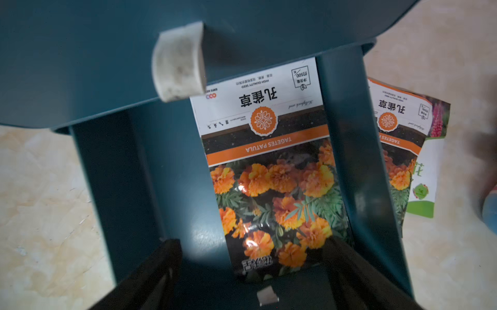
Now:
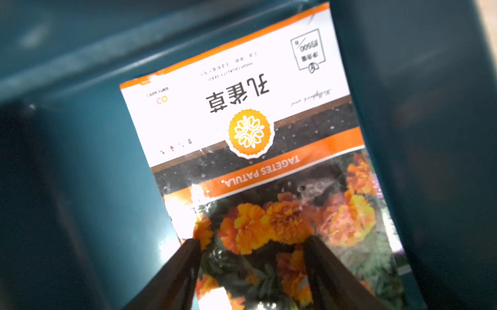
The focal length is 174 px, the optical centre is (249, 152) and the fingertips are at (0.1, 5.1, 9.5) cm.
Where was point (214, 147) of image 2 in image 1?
[241, 127]
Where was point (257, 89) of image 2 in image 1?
[270, 95]
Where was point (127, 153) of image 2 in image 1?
[185, 127]
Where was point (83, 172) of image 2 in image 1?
[153, 128]
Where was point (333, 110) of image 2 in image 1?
[313, 112]
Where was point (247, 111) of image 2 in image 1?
[263, 107]
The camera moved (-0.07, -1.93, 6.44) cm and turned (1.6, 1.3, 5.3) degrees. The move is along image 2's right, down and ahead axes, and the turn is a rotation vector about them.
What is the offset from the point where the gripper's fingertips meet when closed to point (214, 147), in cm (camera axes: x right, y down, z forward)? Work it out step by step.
Match in image 1: (241, 127)
Lens distortion: small, but non-square pixels can throw off triangulation
Estimated depth ≈ 9.3 cm
Right of the camera = (x − centre x) × depth ÷ focal length = (214 − 249) × 9.3 ÷ 174 = -1.9 cm
Down from the camera = (y − centre y) × depth ÷ focal length = (147 − 152) × 9.3 ÷ 174 = -0.3 cm
From the fingertips = (right, down, depth) − fingertips = (-1.9, -0.3, 9.3) − (0.1, 5.1, 9.5) = (-2.0, -5.4, -0.2) cm
Between the fingers? no
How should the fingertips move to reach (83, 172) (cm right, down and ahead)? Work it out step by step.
Match in image 1: (153, 128)
Lens distortion: small
Without the rotation = (153, 128) rotated by (-1.6, -1.3, -5.3) degrees = (146, 142)
Disparity in x = 146 − 83 = 63 px
Pixels from centre = 146 − 249 = -103 px
Depth = (focal length × move right − pixels from centre × move ahead) ÷ disparity = (174 × (-0.07) − (-103) × 6.44) ÷ 63 = (-12.18 − (-663.32)) ÷ 63 = 651.14 ÷ 63 = 10.3 cm
Right of the camera = (x − centre x) × depth ÷ focal length = (83 − 249) × 10.3 ÷ 174 = -9.8 cm
Down from the camera = (y − centre y) × depth ÷ focal length = (172 − 152) × 10.3 ÷ 174 = 1.2 cm
From the fingertips = (right, down, depth) − fingertips = (-9.8, 1.2, 10.3) − (0.1, 5.1, 9.5) = (-9.9, -3.9, 0.8) cm
Between the fingers? no
